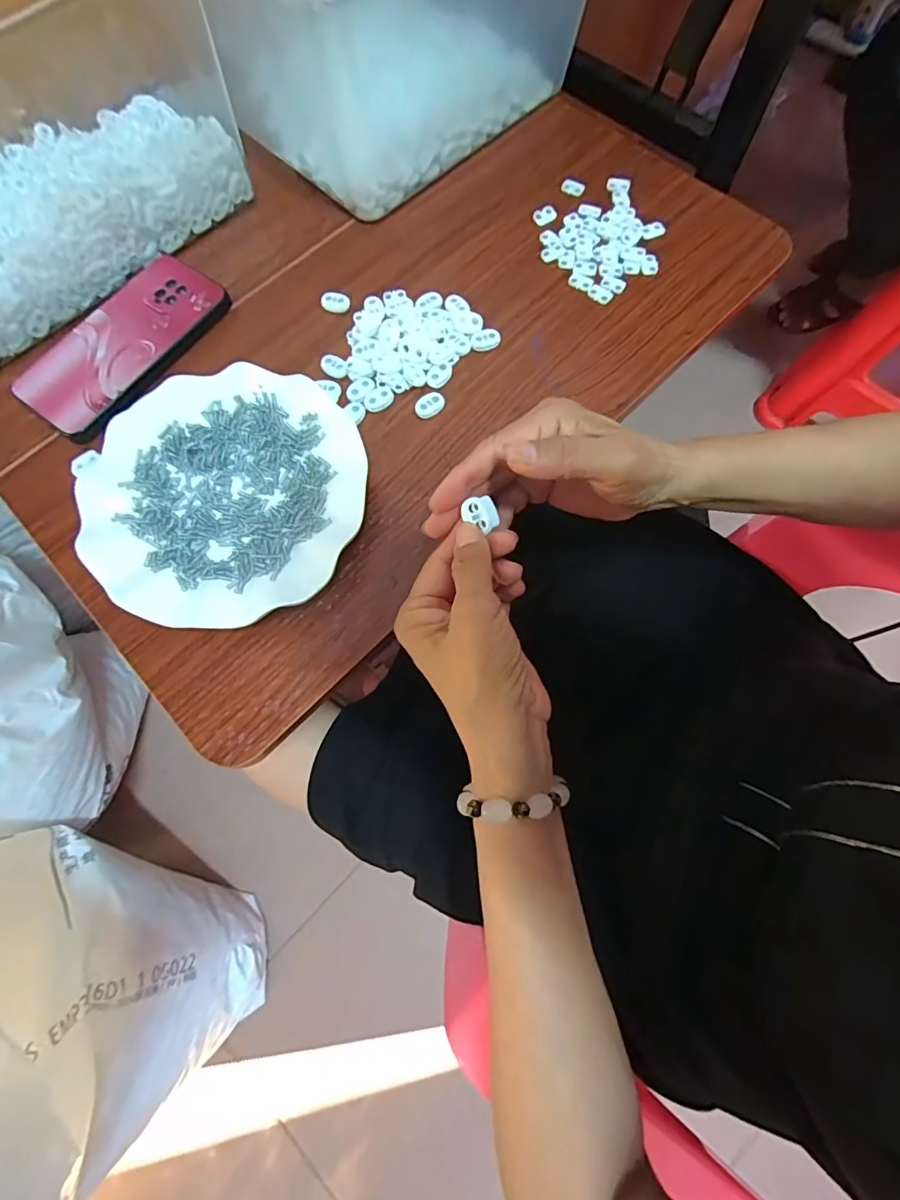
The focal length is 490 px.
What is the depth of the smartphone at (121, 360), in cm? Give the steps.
Edges: (43, 420), (202, 274)
True size across the view ~ 16.5 cm
Size in the image = sqrt((202 - 43)**2 + (420 - 274)**2) = 216 px
Distance from the camera = focal length * true size / size in the image = 490 * 16.5 / 216 = 37.4 cm
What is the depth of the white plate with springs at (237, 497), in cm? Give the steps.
Edges: (74, 495), (366, 495)
True size across the view ~ 19.4 cm
Size in the image = 366 - 74 = 292 px
Distance from the camera = focal length * true size / size in the image = 490 * 19.4 / 292 = 32.6 cm
